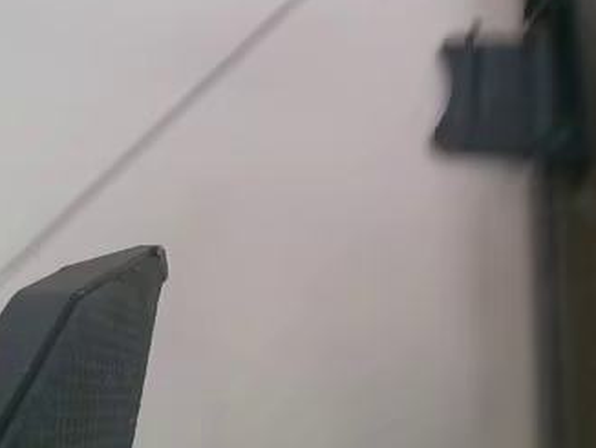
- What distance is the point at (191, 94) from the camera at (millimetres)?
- 165 mm
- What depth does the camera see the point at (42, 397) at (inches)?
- 2.6 in
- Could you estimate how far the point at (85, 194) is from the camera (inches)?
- 6.0 in
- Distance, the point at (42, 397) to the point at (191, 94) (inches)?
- 4.3 in
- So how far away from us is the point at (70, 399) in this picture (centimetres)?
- 7.1 cm
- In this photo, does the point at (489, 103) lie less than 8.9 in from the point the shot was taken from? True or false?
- True
